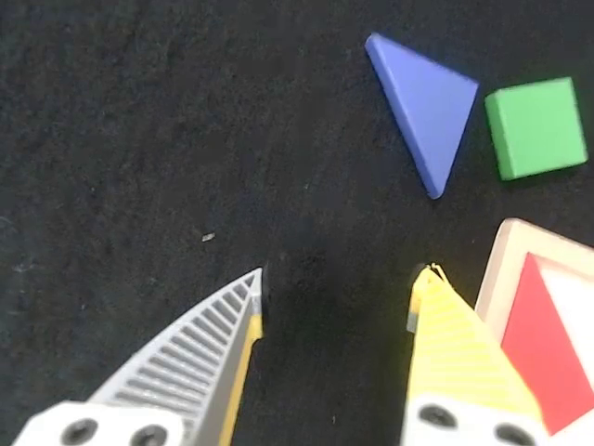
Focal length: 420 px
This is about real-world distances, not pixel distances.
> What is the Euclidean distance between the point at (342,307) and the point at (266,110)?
7.9 centimeters
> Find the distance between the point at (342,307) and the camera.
15.9 centimeters
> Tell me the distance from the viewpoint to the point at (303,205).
15.8 centimeters
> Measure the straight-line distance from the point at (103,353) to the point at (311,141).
10.5 centimeters
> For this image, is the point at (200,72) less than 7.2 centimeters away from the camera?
no
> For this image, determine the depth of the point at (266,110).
15.8 centimeters
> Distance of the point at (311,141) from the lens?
16.1 centimeters
